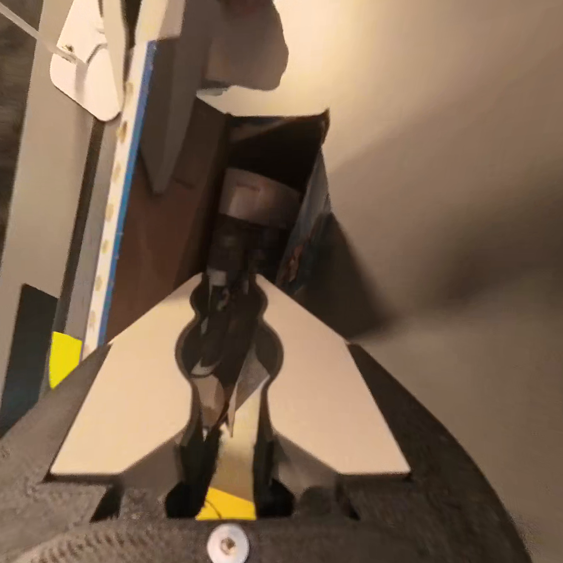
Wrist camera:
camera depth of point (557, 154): 9.9 in.
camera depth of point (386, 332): 10.8 in.
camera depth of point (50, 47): 15.3 in.
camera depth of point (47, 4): 18.5 in.
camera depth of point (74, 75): 17.0 in.
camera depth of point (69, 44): 17.2 in.
